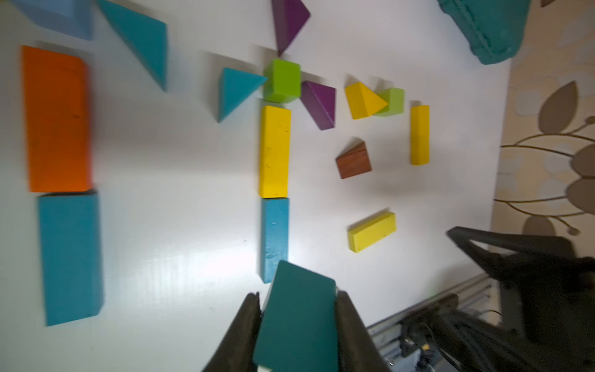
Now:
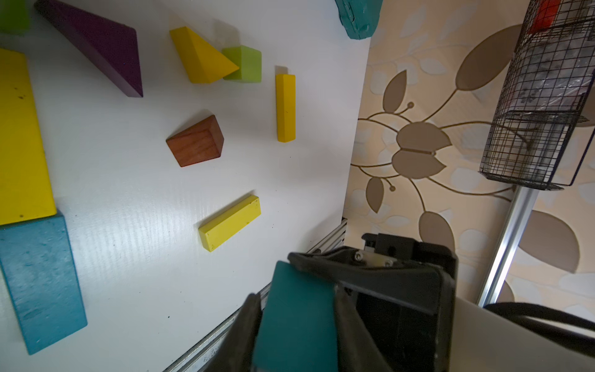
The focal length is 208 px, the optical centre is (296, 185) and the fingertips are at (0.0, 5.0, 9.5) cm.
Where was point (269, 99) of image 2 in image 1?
[405, 127]
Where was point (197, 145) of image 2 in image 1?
[356, 161]
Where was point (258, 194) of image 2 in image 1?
[394, 211]
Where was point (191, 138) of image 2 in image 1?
[352, 156]
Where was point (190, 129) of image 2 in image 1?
[352, 150]
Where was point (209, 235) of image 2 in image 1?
[356, 237]
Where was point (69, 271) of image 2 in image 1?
[286, 235]
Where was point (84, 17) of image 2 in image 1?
[318, 86]
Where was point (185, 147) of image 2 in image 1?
[348, 163]
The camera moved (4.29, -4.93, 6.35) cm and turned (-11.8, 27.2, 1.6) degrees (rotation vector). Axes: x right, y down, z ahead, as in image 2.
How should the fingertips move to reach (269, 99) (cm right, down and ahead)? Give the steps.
Match in image 1: (405, 127)
Lens distortion: small
Without the rotation = (405, 127) rotated by (11.8, -27.2, -1.6) degrees = (299, 85)
Parallax in x = 299 - 269 = 30 px
Pixels from centre = 299 - 296 = 3 px
Depth = (focal length * move right - pixels from centre * move ahead) / parallax = (208 * 4.29 - 3 * 6.35) / 30 = (892.32 - 19.05) / 30 = 873.27 / 30 = 29.1 cm
Right of the camera ~ -3.8 cm
Down from the camera ~ -11.3 cm
Offset = (right, down, depth) - fingertips = (-3.8, -11.3, 29.1) - (0.0, 5.0, 9.5) = (-3.8, -16.3, 19.6) cm
Between the fingers? no
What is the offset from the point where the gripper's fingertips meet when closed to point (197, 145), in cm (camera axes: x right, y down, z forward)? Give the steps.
Match in image 1: (356, 161)
Lens distortion: small
Without the rotation = (356, 161) rotated by (11.8, -27.2, -1.6) degrees = (254, 116)
Parallax in x = 254 - 197 = 57 px
Pixels from centre = 254 - 296 = -42 px
Depth = (focal length * move right - pixels from centre * move ahead) / parallax = (208 * 4.29 - (-42) * 6.35) / 57 = (892.32 - (-266.7)) / 57 = 1159.02 / 57 = 20.3 cm
Right of the camera ~ -9.7 cm
Down from the camera ~ -3.7 cm
Offset = (right, down, depth) - fingertips = (-9.7, -3.7, 20.3) - (0.0, 5.0, 9.5) = (-9.7, -8.7, 10.8) cm
Between the fingers? no
